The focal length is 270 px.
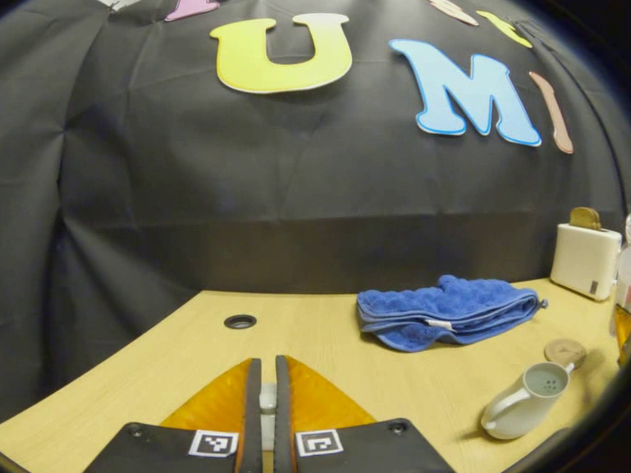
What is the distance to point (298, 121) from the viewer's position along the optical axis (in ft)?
1.612

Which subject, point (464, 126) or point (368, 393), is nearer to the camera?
point (368, 393)

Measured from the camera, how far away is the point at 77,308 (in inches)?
16.87

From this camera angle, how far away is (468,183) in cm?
49.8

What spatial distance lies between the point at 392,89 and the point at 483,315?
52.8 cm

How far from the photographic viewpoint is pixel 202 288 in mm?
570

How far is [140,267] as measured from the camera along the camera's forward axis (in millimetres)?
517

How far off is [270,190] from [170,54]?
1.545 ft

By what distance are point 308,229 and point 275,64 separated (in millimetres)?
422

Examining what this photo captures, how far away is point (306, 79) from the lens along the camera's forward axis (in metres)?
0.461

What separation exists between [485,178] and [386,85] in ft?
1.029

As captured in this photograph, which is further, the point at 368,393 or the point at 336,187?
the point at 336,187

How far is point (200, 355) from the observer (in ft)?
0.979

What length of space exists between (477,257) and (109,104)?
94.3 cm

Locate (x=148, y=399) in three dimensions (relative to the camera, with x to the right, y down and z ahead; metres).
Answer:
(-0.167, 0.199, 0.184)

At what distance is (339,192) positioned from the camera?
514 mm

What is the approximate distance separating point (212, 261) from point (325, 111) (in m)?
0.442

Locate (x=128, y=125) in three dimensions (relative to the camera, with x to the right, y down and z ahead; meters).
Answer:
(-0.396, -0.290, 0.423)

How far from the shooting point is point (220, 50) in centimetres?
43.7

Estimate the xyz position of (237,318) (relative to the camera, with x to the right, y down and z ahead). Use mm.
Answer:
(-136, 168, 435)
